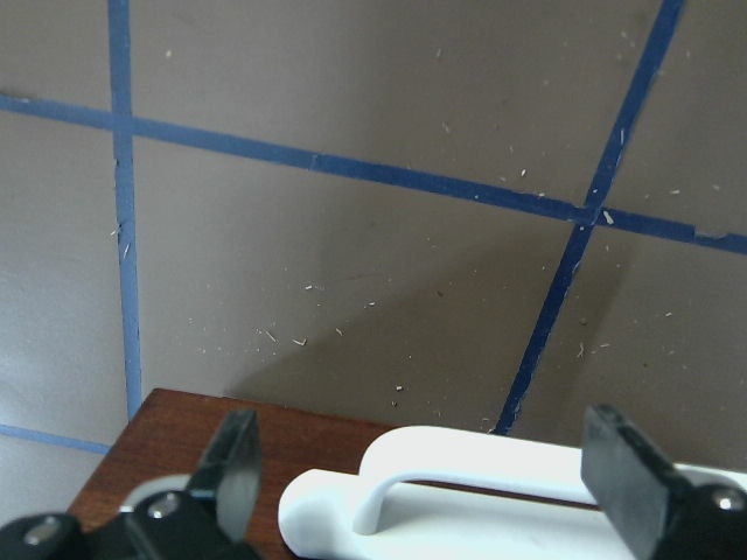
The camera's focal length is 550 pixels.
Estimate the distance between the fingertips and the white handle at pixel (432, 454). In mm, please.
26 millimeters.
